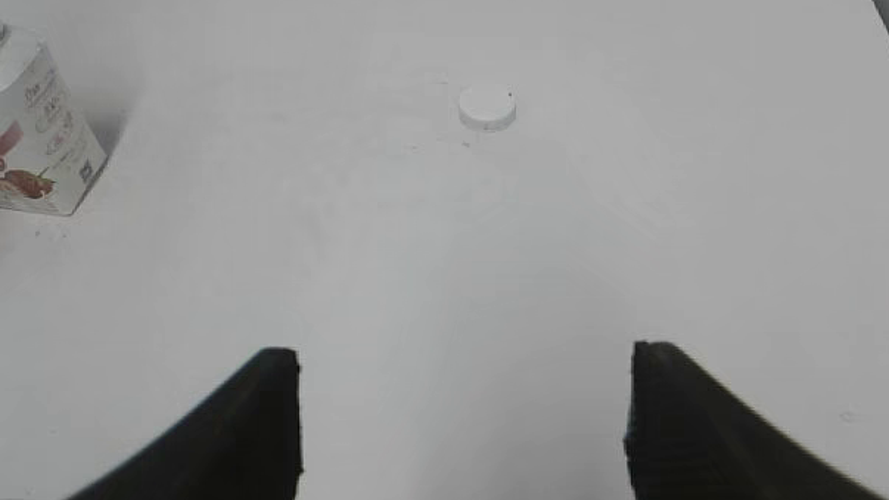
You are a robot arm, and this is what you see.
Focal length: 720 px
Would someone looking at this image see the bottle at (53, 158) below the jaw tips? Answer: No.
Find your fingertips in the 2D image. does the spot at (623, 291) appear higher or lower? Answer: The spot at (623, 291) is higher in the 2D image.
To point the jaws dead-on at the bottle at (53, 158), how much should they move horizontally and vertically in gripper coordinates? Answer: Move 22.0 cm left and 4.8 cm down.
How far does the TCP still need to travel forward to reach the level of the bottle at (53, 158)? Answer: Approx. 28.8 cm.
